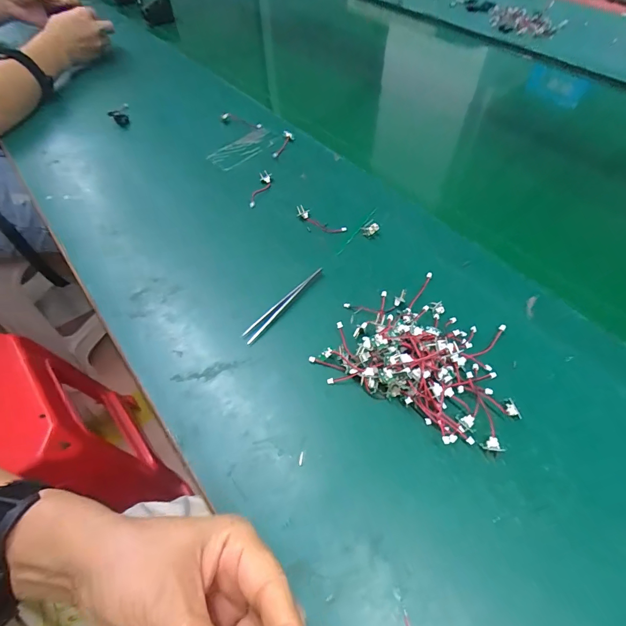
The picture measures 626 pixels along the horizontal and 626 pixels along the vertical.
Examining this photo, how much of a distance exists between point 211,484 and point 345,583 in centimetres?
11.0

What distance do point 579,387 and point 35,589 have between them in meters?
0.407

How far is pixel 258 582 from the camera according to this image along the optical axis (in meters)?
0.182

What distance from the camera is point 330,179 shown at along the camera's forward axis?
19.32 inches

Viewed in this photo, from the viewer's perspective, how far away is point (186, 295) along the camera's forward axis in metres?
0.382

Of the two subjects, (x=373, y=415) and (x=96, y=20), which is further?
(x=96, y=20)

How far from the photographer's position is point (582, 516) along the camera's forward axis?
256 millimetres

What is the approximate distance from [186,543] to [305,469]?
0.098m

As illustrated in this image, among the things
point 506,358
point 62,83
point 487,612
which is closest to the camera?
point 487,612

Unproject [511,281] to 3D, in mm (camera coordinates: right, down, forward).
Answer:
(200, -32, 380)

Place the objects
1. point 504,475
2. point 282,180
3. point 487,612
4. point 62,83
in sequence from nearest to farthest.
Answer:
point 487,612 → point 504,475 → point 282,180 → point 62,83

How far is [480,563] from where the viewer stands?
0.789ft

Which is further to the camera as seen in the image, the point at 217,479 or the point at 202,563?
the point at 217,479

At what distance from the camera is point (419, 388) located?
0.292 m

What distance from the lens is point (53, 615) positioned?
0.960 ft

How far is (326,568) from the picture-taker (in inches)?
9.37

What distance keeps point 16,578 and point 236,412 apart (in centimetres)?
15.7

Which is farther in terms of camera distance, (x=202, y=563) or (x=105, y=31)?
(x=105, y=31)

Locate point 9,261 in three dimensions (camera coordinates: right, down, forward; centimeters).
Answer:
(-69.6, -11.9, 86.3)

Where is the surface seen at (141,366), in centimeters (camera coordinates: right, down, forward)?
(-15.1, 4.7, 33.1)

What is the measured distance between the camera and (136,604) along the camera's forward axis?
17.4 centimetres

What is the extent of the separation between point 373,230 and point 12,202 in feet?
2.879

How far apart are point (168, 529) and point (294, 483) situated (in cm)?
9.1
